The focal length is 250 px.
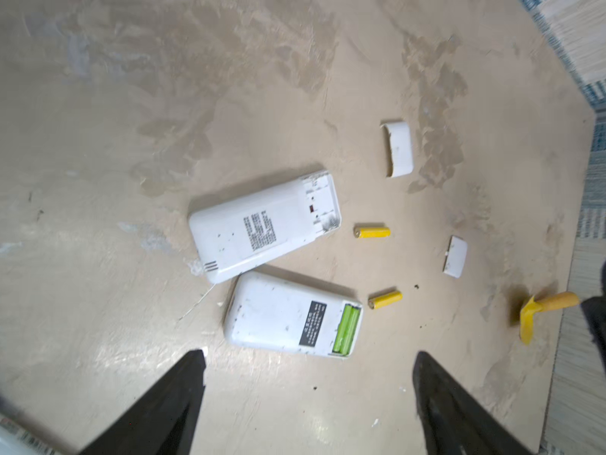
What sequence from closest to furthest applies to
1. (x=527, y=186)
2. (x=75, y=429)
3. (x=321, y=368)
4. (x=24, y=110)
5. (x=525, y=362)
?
1. (x=24, y=110)
2. (x=75, y=429)
3. (x=321, y=368)
4. (x=527, y=186)
5. (x=525, y=362)

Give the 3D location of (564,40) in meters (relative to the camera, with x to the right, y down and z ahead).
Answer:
(0.498, -0.332, 0.464)

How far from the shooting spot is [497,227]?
396mm

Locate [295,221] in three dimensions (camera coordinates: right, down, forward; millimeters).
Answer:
(-7, -5, 214)

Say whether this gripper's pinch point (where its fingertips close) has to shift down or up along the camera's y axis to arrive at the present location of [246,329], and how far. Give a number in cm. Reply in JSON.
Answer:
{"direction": "down", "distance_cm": 2.6}

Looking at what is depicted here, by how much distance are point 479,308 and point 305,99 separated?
38.4cm

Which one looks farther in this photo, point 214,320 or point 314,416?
point 314,416

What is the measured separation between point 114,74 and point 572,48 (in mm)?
757

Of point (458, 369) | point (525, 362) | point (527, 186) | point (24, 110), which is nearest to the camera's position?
point (24, 110)

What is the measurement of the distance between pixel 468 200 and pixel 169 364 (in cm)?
39.4

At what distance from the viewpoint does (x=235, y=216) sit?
0.191 m

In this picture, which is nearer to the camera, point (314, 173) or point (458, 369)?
point (314, 173)

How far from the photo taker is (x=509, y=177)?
0.403m

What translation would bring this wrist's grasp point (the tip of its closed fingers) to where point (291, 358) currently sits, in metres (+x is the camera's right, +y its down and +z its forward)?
(-0.012, 0.066, 0.147)

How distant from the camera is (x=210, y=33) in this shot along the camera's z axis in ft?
0.620

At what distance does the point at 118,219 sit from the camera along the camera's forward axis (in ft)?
0.568

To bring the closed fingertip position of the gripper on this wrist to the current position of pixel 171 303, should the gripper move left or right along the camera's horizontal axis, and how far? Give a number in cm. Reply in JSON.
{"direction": "left", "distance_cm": 9.8}

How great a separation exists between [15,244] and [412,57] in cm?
37.6

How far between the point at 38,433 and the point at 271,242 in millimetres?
182

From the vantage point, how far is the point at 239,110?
0.203m

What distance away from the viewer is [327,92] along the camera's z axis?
9.35 inches

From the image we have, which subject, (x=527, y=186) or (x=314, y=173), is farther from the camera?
(x=527, y=186)

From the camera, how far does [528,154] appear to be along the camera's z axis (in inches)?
16.85

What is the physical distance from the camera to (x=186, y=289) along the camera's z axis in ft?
0.645

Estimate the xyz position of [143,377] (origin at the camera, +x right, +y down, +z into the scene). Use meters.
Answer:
(-0.115, 0.101, 0.188)

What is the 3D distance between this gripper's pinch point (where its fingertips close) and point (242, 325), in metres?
0.117

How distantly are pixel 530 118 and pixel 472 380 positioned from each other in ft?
1.367
